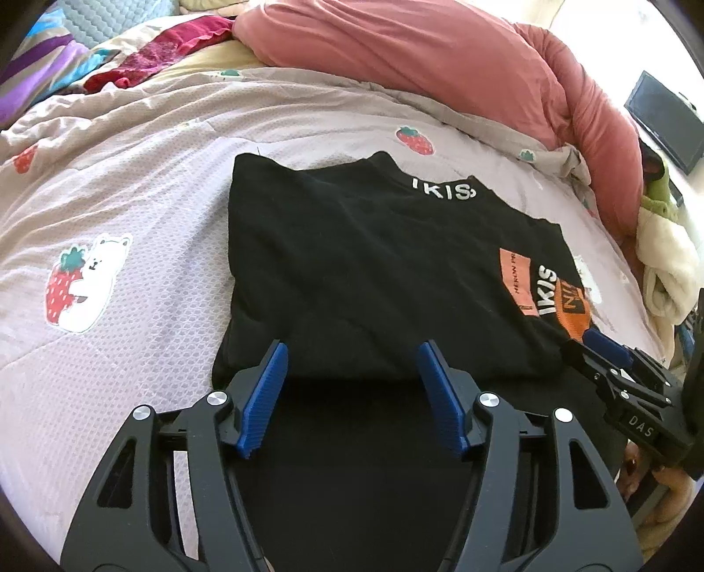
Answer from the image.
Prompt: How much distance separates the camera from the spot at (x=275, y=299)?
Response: 136 millimetres

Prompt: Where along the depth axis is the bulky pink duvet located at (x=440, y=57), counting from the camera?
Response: 323 millimetres

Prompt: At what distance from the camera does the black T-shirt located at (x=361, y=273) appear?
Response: 160 millimetres

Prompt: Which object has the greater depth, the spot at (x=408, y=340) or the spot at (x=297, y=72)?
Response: The spot at (x=297, y=72)

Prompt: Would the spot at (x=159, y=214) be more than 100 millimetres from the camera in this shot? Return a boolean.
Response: True

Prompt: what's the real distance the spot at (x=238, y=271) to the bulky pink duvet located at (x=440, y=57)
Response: 464 millimetres

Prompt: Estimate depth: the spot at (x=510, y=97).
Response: 355 millimetres

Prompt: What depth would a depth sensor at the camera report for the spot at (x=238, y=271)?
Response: 143 millimetres

